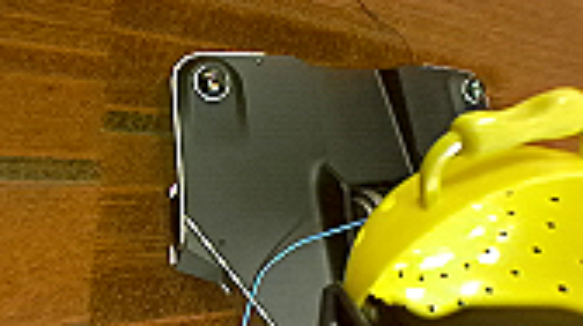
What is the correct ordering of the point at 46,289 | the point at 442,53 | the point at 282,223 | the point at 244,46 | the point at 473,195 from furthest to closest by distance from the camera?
1. the point at 442,53
2. the point at 244,46
3. the point at 46,289
4. the point at 282,223
5. the point at 473,195

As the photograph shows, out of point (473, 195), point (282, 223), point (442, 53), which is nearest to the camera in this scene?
point (473, 195)

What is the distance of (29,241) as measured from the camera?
1.984 feet

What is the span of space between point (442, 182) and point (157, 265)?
0.669m

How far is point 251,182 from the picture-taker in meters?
0.460

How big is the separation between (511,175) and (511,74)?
4.438 feet

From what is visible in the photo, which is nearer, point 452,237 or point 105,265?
point 452,237

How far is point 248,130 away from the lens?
1.577ft

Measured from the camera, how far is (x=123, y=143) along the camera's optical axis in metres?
0.680

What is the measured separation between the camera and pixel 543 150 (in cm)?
14.6

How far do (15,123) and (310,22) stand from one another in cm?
74.0

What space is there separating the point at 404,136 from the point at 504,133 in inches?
19.78

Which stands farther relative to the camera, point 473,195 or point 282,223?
point 282,223

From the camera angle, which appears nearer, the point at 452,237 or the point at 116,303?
the point at 452,237

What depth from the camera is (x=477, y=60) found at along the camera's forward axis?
1147 mm

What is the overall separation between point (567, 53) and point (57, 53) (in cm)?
184.8

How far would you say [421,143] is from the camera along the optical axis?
0.598 m

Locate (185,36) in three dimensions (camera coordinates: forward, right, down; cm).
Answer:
(76.3, -25.6, -30.8)

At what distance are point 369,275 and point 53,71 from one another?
0.774 metres

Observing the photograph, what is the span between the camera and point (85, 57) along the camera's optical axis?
678mm

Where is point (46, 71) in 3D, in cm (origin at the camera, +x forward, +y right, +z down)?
(65.1, -50.6, -19.1)

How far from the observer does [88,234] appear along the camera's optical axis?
63.8cm

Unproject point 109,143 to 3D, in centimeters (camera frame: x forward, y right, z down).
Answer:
(67.2, -38.8, -4.1)
